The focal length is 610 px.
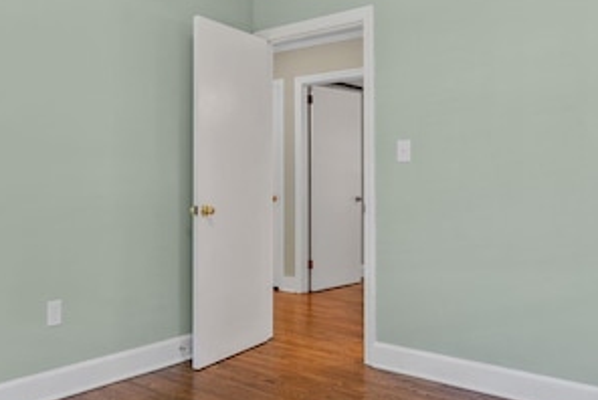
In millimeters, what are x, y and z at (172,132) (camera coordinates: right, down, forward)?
(-791, -421, 3699)

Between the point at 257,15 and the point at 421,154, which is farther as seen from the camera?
the point at 257,15

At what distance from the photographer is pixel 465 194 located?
351cm

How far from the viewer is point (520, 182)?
3.36 meters

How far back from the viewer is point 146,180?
139 inches

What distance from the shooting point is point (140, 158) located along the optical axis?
3.49 m

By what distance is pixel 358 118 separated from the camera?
679cm

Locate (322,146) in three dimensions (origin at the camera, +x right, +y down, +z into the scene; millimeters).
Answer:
(197, -542, 6214)

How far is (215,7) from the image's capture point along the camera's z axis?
13.1 feet

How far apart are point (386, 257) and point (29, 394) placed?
2.12 m

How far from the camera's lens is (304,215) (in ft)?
19.6

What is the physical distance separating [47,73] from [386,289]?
2.28m

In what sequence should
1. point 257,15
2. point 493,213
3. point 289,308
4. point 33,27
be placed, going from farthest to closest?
point 289,308 → point 257,15 → point 493,213 → point 33,27

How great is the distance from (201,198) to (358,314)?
212cm

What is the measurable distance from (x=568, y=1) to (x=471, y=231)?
1236 millimetres

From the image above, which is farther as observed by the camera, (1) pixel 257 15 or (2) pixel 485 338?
(1) pixel 257 15

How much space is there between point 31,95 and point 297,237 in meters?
3.51

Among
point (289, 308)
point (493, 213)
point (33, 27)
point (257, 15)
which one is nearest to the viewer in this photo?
point (33, 27)

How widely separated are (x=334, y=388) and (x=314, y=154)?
10.1 ft

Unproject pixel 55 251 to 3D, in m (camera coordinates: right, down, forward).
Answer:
(-1.26, 0.27, 3.01)

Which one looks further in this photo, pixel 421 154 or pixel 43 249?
pixel 421 154

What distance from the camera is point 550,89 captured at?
3258 mm

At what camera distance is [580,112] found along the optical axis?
3184 mm
